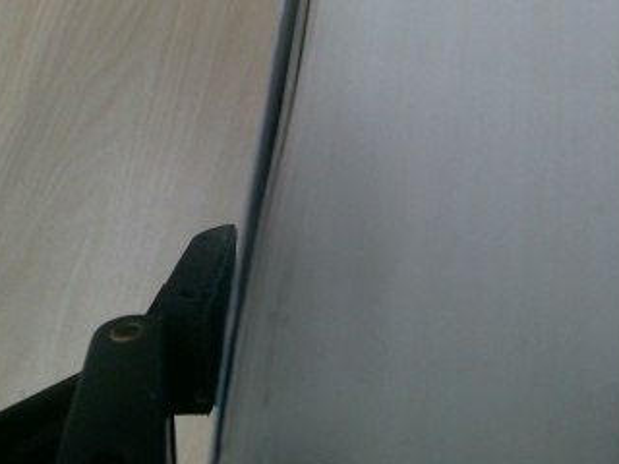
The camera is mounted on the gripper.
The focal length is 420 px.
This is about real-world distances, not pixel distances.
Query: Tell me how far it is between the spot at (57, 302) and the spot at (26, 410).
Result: approximately 21.3 centimetres
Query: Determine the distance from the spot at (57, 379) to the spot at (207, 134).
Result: approximately 18.4 centimetres
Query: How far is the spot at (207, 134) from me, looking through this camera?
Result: approximately 29.3 centimetres
